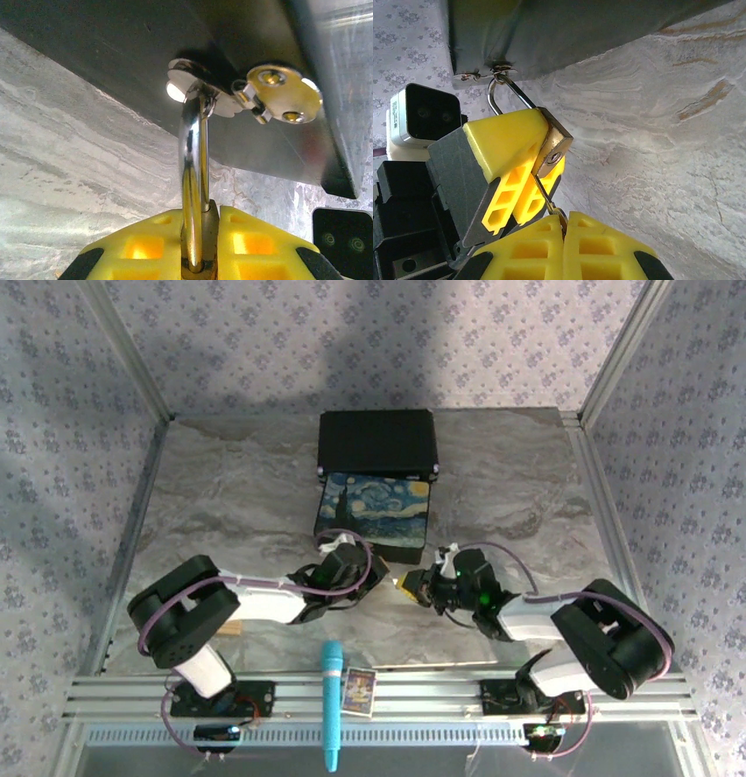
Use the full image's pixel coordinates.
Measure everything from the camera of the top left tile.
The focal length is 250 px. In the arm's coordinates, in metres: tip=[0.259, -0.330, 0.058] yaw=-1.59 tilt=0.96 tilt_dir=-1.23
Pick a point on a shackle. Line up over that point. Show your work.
Shackle: at (192, 161)
Going straight down, the gripper lands at: (127, 195)
Gap right in the picture ≈ -0.027 m (measured in the arm's xy plane; from this camera angle, the point appears right of the landing spot)
Gap up in the picture ≈ 0.033 m
Picture right, in the arm's axes = (cos(yaw), sin(yaw)) = (cos(-1.59), sin(-1.59)) = (-0.019, -1.000)
Picture up, in the arm's axes = (-sin(yaw), cos(yaw)) = (1.000, -0.019)
Move = gap right × picture right + gap up × picture up = -0.027 × (-0.019, -1.000) + 0.033 × (1.000, -0.019) = (0.034, 0.026) m
Target = tip + move = (0.259, -0.330) + (0.034, 0.026) = (0.293, -0.304) m
Length of the move = √(0.034² + 0.026²) = 0.043 m
Lined up before moving (within 0.02 m)? 0.043 ≥ 0.02, so no
